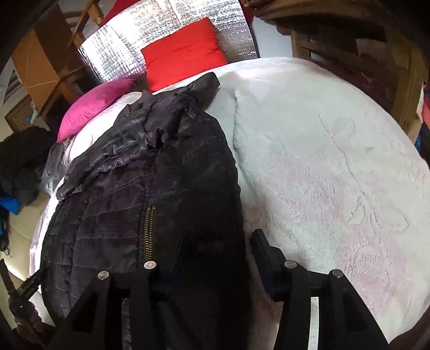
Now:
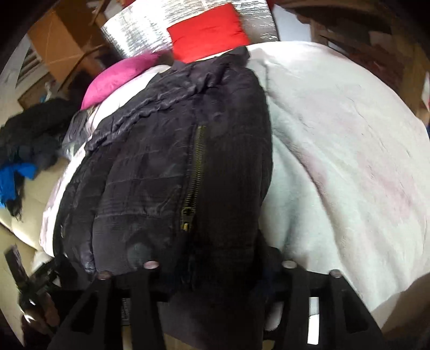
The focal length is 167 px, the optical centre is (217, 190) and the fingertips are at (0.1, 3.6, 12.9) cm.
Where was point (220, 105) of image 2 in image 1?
[174, 172]
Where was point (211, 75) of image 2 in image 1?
[162, 130]
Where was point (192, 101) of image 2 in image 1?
[146, 161]
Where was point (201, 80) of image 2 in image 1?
[153, 137]
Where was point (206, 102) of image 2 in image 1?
[159, 166]
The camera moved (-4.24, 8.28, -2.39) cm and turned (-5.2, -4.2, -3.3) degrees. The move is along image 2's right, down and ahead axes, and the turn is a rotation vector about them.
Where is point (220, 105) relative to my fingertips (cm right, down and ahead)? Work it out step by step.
In image 1: (174, 172)
Lens distortion: too large to triangulate
Depth by eye ~ 21.1 cm
Right of the camera ~ 0.4 cm
Down from the camera ~ -11.7 cm
From the fingertips = (right, down, depth) - fingertips = (0.4, -11.7, 21.1) - (0.1, 3.6, 12.9) = (0.3, -15.3, 8.2) cm
Between the fingers? no
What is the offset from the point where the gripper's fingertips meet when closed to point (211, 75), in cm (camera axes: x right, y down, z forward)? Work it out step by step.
In image 1: (162, 130)
Lens distortion: too large to triangulate
Depth by eye ~ 22.5 cm
Right of the camera ~ -1.1 cm
Down from the camera ~ -18.7 cm
From the fingertips = (right, down, depth) - fingertips = (-1.1, -18.7, 22.5) - (0.1, 3.6, 12.9) = (-1.2, -22.3, 9.6) cm
Between the fingers? no
